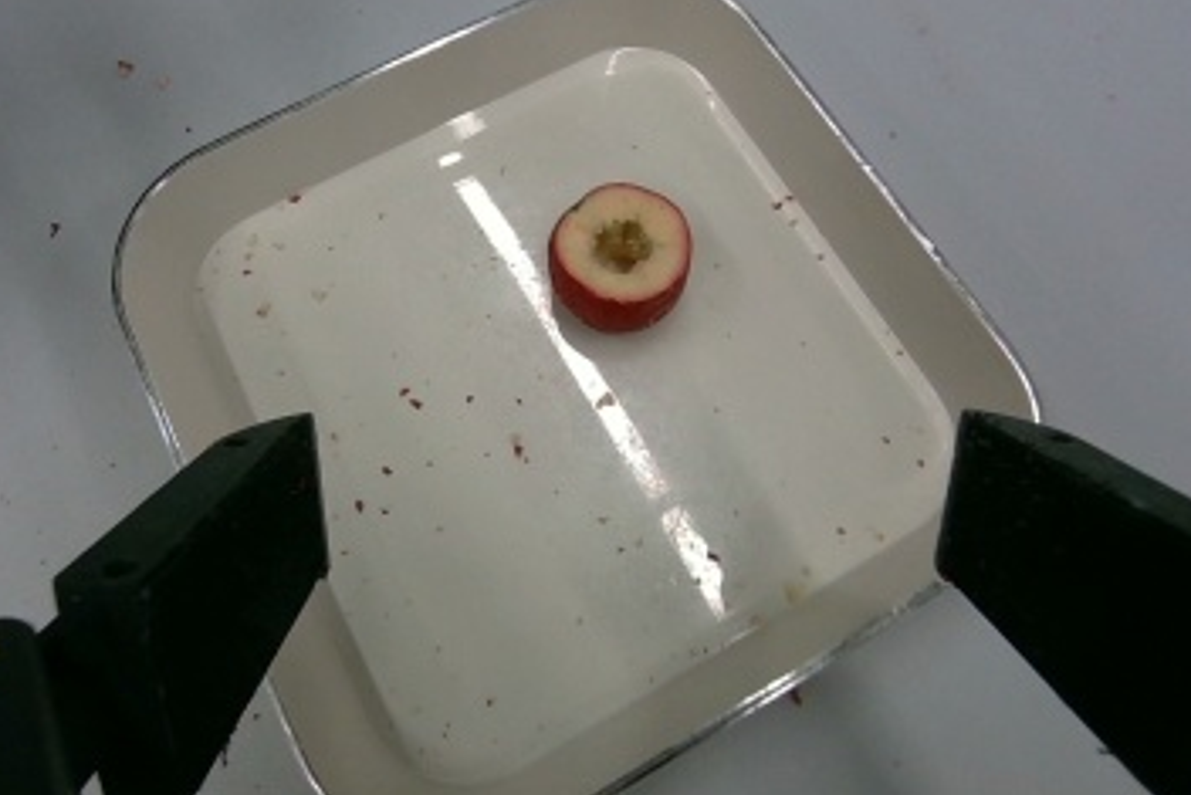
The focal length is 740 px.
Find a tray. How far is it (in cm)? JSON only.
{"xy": [631, 509], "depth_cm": 15.0}
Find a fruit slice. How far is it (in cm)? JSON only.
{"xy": [620, 235], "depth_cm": 15.1}
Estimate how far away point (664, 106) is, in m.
0.178
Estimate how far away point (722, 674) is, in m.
0.134
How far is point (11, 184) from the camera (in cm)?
17.8
